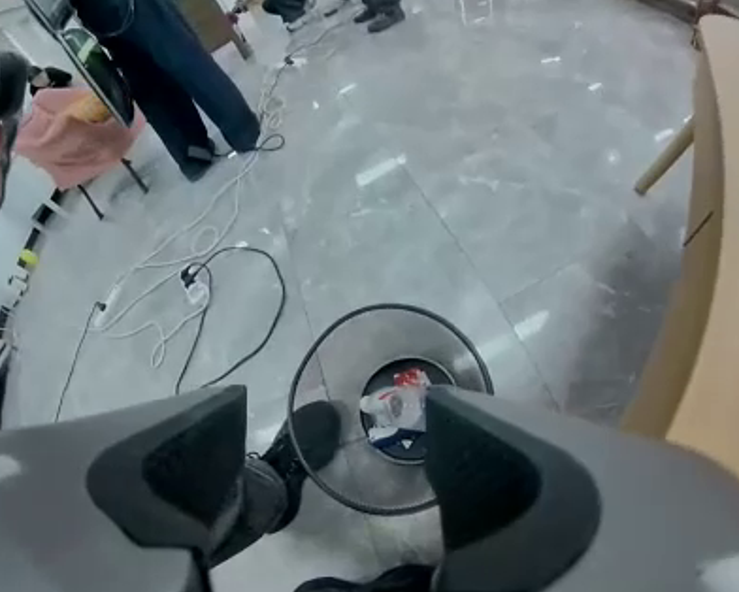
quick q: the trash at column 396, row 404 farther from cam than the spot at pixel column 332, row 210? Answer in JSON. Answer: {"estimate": false}
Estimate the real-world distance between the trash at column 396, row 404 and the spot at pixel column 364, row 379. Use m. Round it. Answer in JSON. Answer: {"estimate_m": 0.14}
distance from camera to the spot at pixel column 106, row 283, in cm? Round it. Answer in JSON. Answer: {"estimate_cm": 102}
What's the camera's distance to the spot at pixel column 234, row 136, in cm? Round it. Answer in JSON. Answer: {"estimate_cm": 101}
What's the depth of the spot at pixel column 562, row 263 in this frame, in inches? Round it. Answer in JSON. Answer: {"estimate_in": 23}
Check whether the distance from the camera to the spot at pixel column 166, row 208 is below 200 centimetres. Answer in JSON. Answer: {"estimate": true}
